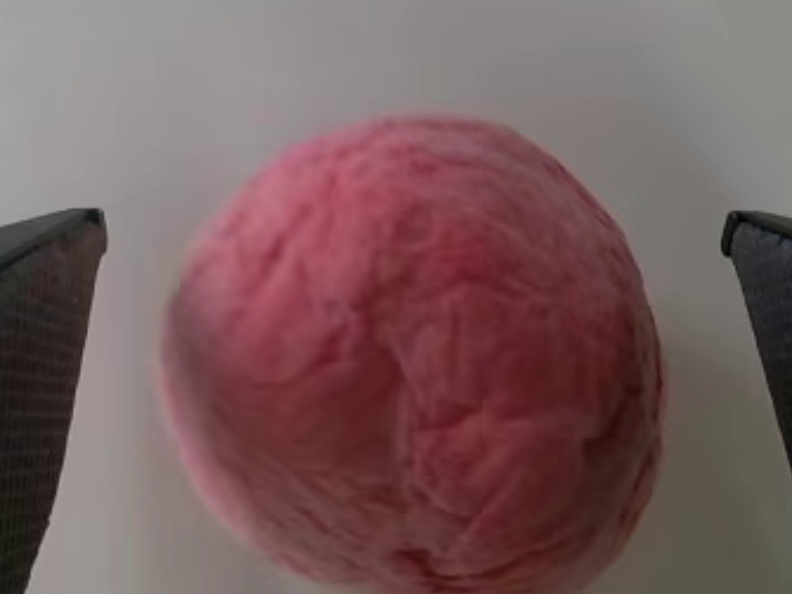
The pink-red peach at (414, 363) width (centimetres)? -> 5.2cm.
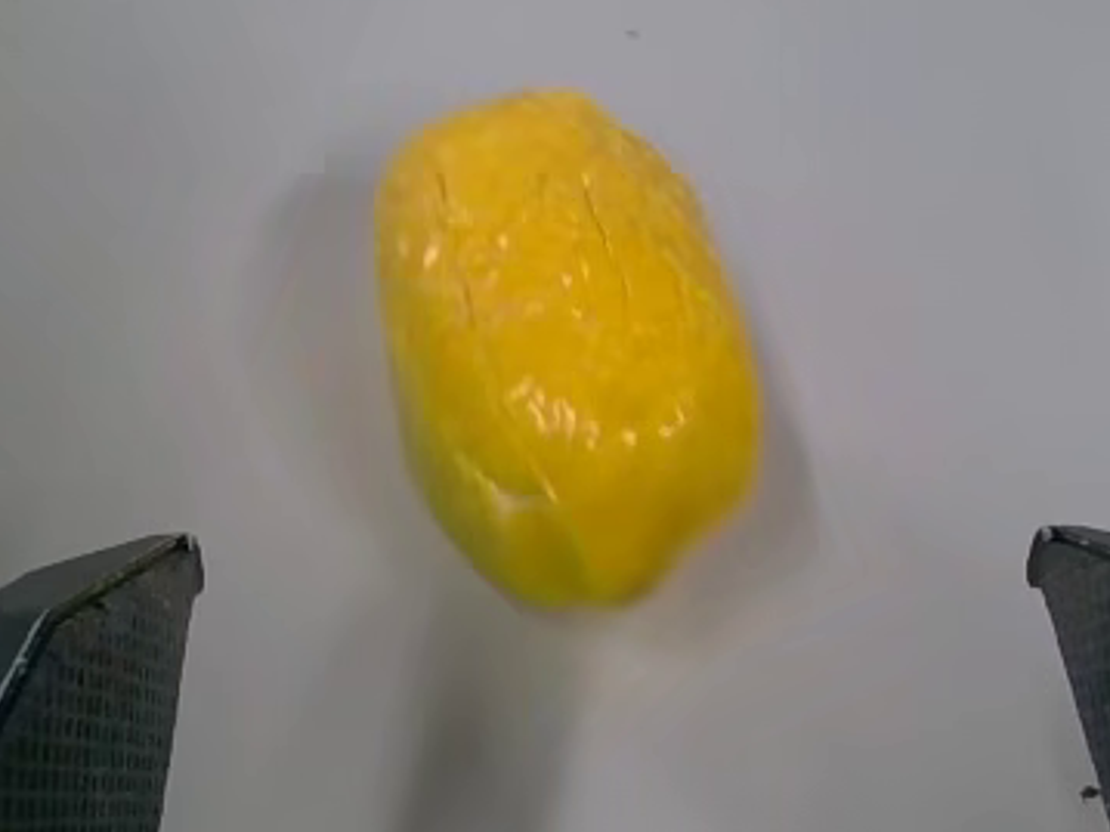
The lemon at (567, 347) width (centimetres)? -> 4.5cm.
